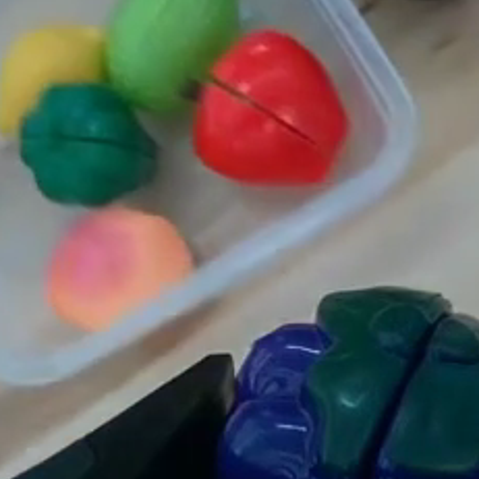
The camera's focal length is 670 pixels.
**If the camera were pointing due south, would the green fruit at x=86, y=144 be east or west of the red fruit at x=270, y=125?**
east

**Suppose the wrist-camera picture is spun 180 degrees. Of the green fruit at x=86, y=144 or the lemon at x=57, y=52, which ends up closer to the image's bottom?**
the lemon

**After mirroring the image left-to-right, would the red fruit at x=270, y=125 sit to the right or left of the lemon?**
left

